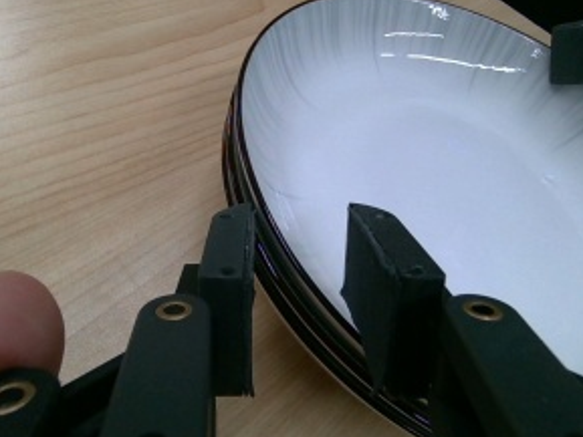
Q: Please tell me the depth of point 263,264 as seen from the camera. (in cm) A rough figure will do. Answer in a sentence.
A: The camera sees point 263,264 at a depth of 9 cm.
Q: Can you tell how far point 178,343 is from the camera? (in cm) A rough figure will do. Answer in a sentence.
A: Point 178,343 lies at roughly 6 cm from the camera.
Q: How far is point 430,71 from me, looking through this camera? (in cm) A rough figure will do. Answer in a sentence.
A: The scene depth at point 430,71 is 20 cm.
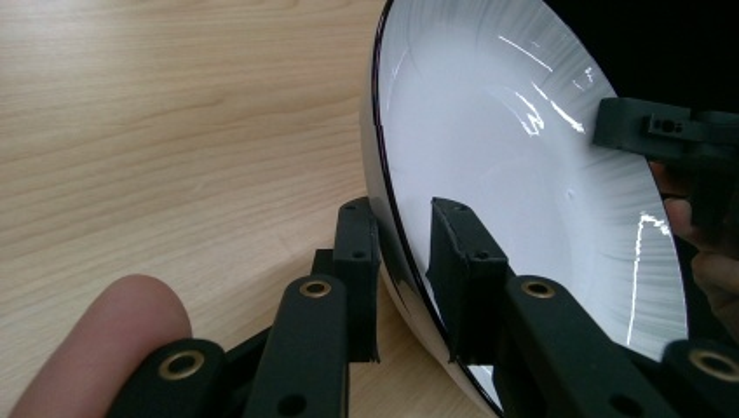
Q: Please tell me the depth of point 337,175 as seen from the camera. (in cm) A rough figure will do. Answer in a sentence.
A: The camera sees point 337,175 at a depth of 23 cm.
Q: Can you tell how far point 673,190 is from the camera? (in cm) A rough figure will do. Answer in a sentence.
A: Point 673,190 lies at roughly 23 cm from the camera.
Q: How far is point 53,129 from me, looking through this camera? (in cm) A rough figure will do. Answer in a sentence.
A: The scene depth at point 53,129 is 17 cm.
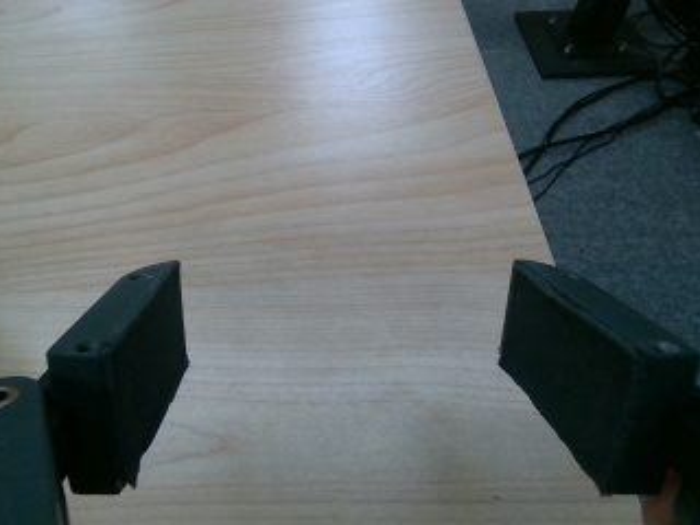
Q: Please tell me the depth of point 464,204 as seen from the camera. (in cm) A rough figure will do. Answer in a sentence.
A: The camera sees point 464,204 at a depth of 17 cm.
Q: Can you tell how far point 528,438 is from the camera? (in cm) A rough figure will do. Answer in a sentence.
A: Point 528,438 lies at roughly 13 cm from the camera.
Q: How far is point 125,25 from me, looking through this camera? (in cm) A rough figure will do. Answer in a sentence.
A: The scene depth at point 125,25 is 24 cm.
